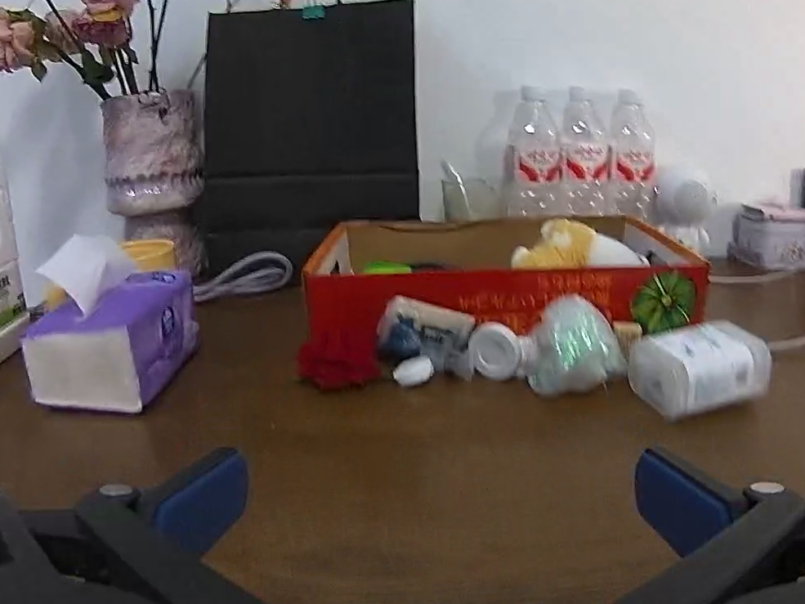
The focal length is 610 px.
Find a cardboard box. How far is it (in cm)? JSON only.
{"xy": [661, 296], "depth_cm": 48.1}
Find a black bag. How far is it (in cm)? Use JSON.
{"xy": [312, 145], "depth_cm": 67.4}
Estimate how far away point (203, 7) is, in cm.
71.7
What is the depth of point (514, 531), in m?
0.287
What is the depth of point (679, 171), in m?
0.755
